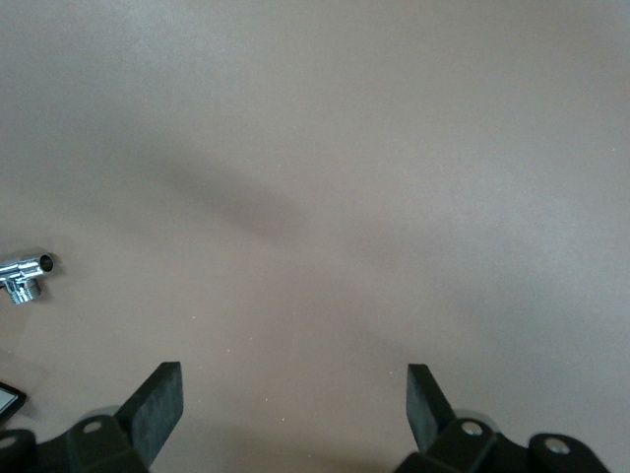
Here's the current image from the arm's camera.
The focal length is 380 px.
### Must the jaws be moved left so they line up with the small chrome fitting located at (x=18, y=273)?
Yes

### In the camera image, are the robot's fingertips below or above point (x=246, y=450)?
Above

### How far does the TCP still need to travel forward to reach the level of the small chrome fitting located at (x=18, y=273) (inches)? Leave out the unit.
5.6

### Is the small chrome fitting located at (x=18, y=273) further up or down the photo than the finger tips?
Up

